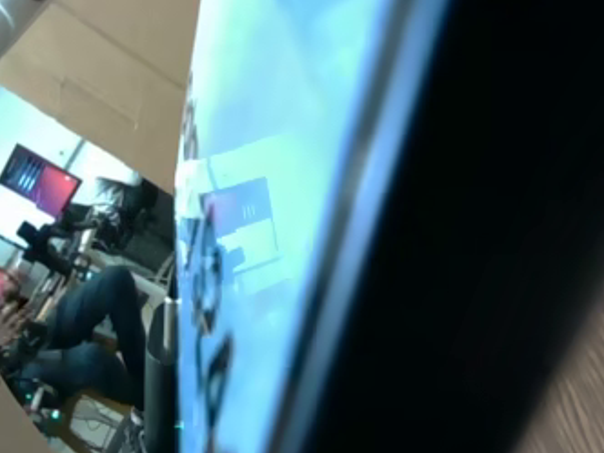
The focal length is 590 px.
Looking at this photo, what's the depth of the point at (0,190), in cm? 333.9 cm.
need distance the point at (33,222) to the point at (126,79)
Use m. It's about 2.907 m.
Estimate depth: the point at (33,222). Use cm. It's roughly 333.1 cm from the lens.
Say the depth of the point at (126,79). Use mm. Close to 774 mm.
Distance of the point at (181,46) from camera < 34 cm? No.
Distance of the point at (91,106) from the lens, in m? It's 0.789 m away.
